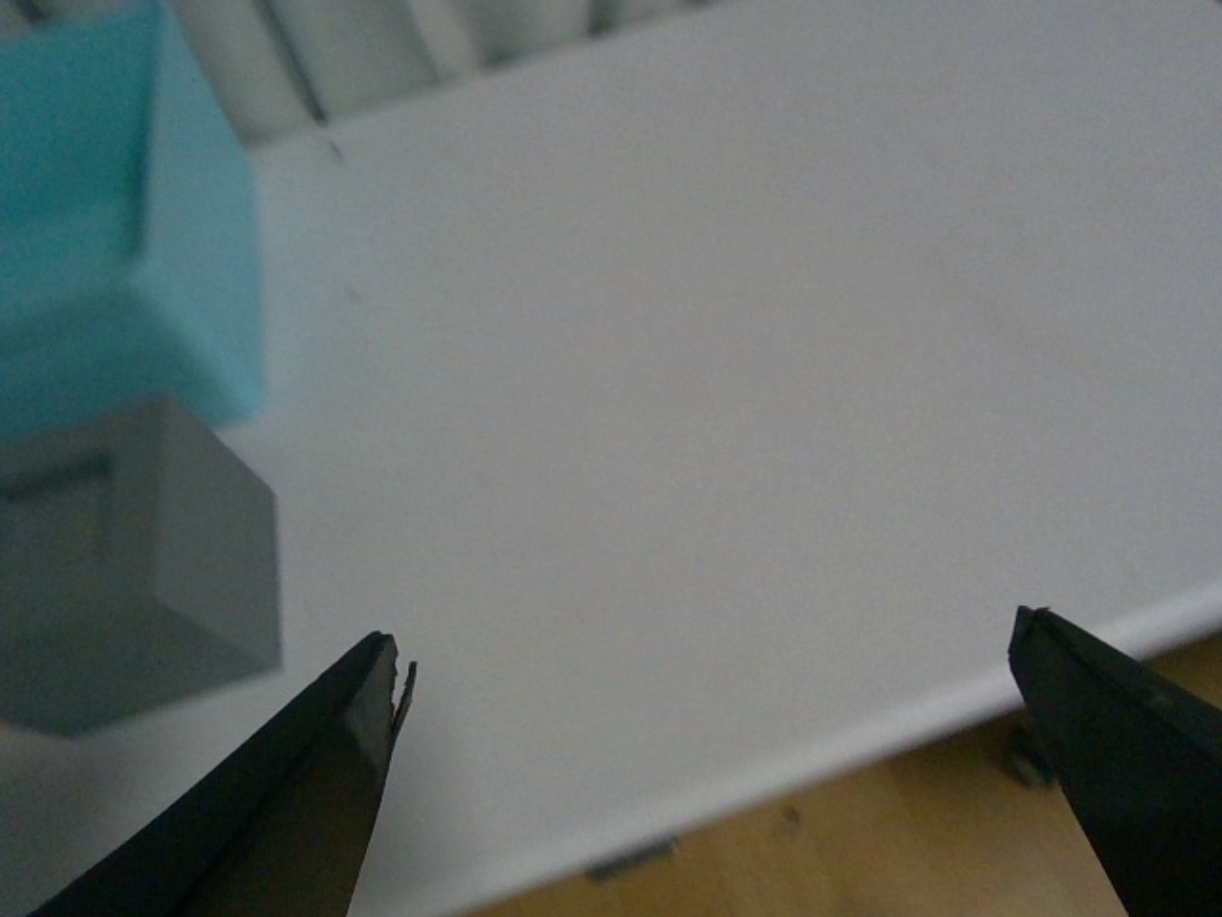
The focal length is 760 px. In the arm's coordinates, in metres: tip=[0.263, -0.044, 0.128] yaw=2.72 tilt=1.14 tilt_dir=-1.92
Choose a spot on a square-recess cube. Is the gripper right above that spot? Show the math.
Square-recess cube: at (138, 530)
Spot straight below the gripper: (716, 856)
Gap right in the image ≈ -0.186 m
Gap up in the image ≈ 0.089 m
Image right, in the arm's axes = (cos(yaw), sin(yaw)) = (cos(2.72), sin(2.72)) = (-0.912, 0.409)
Image up, in the arm's axes = (-sin(yaw), cos(yaw)) = (-0.409, -0.912)
Move = gap right × image right + gap up × image up = -0.186 × (-0.912, 0.409) + 0.089 × (-0.409, -0.912) = (0.133, -0.157) m
Target = tip + move = (0.263, -0.044) + (0.133, -0.157) = (0.396, -0.201) m
Distance to move = √(0.133² + (-0.157)²) = 0.206 m
Lined up (within 0.02 m)? 0.206 ≥ 0.02, so no
